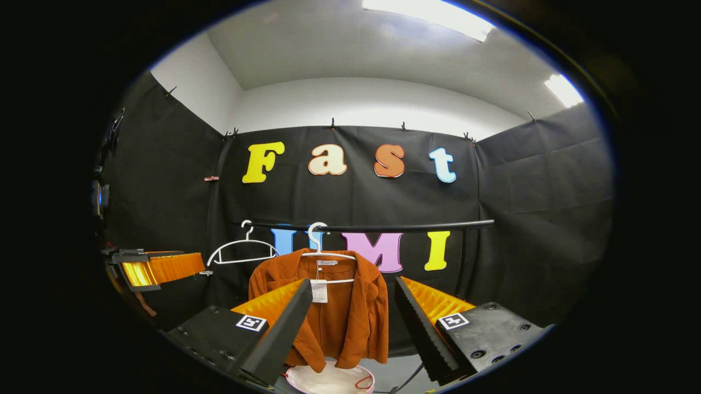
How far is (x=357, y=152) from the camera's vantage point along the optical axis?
3.487 feet

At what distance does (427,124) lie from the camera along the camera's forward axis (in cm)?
159.0

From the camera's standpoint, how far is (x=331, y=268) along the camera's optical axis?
452 millimetres

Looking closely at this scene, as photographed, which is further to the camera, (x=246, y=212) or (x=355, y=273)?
(x=246, y=212)

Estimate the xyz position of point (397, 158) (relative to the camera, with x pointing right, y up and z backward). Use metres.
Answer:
(0.293, 0.309, -1.057)

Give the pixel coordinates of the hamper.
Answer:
[328,380]

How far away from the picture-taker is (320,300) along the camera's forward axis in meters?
0.418

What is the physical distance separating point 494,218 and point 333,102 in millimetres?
1931

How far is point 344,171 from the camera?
1.021 metres

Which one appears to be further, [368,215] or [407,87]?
[407,87]

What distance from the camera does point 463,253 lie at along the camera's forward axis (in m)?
0.343

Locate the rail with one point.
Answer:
(378, 225)

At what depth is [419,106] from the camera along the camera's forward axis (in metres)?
1.658

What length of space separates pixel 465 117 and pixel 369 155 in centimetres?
178.3

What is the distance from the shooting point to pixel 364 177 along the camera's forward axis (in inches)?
40.13

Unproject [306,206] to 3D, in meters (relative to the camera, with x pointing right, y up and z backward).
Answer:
(-0.253, -0.028, -0.959)

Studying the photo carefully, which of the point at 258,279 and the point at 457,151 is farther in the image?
the point at 457,151

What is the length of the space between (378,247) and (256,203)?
76.4cm

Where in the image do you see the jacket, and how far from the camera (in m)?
(328, 312), 0.419 m

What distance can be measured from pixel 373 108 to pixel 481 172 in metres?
1.282
